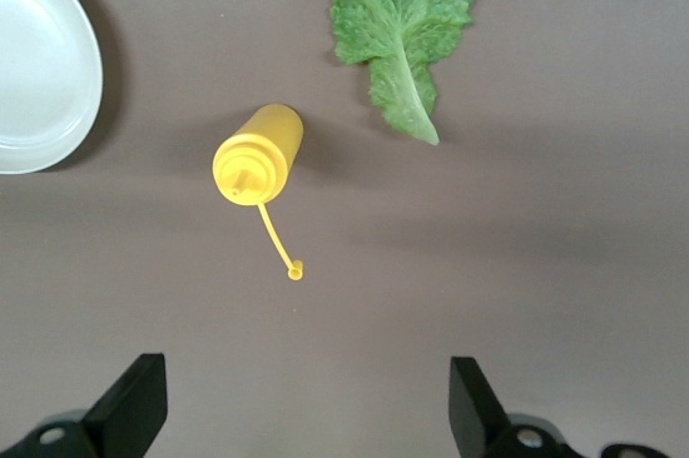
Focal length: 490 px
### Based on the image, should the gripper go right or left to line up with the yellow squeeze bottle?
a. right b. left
b.

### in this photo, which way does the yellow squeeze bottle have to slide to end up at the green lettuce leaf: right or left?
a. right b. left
a.

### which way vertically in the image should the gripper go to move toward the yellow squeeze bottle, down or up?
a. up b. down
a.

